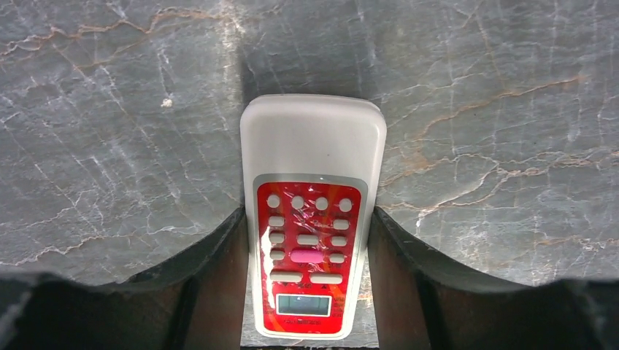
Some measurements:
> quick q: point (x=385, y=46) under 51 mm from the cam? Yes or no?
No
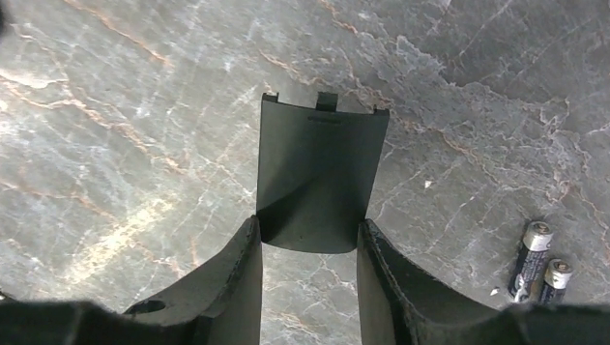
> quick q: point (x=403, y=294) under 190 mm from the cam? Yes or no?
Yes
